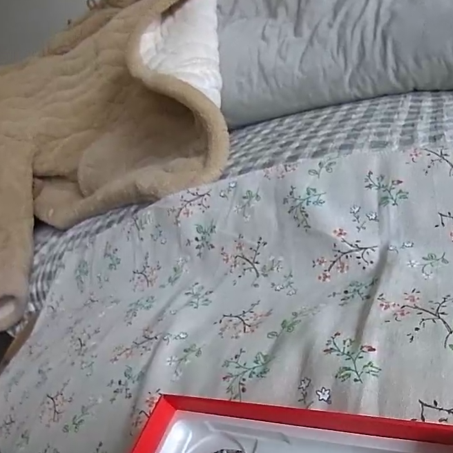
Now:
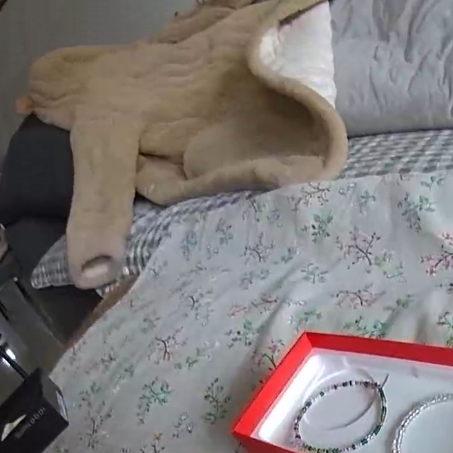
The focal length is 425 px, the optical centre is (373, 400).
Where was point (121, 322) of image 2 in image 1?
[20, 375]
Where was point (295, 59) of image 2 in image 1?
[175, 52]
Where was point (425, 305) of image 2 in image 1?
[312, 326]
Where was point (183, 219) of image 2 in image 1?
[75, 246]
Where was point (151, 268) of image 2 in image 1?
[49, 305]
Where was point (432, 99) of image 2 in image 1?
[326, 73]
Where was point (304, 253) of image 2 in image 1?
[190, 270]
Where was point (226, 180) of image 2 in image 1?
[113, 196]
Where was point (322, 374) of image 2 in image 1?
[189, 442]
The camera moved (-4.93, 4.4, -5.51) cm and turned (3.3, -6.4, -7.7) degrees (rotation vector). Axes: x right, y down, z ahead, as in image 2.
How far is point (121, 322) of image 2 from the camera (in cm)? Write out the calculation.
In image 1: (20, 375)
Lens distortion: too large to triangulate
Estimated depth ≈ 51.8 cm
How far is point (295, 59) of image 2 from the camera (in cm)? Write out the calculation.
In image 1: (175, 52)
Lens distortion: too large to triangulate
Estimated depth ≈ 57.6 cm
